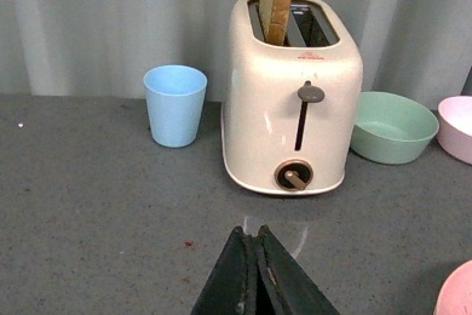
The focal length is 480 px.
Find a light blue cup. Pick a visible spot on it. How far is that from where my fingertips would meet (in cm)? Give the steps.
Where the fingertips would meet: pixel (242, 244), depth ~ 10.2 cm
Light blue cup: pixel (172, 96), depth ~ 56.9 cm
Ahead = object depth - fingertip depth = 56.9 - 10.2 = 46.7 cm
Right of the fingertips ~ -4.2 cm
Down from the fingertips ~ -7.6 cm
Distance = sqrt(ahead**2 + right**2 + down**2) = sqrt(46.7**2 + (-4.2)**2 + (-7.6)**2) = 47.5 cm
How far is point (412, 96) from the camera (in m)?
0.715
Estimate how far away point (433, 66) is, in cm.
67.4
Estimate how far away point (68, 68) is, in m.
0.713
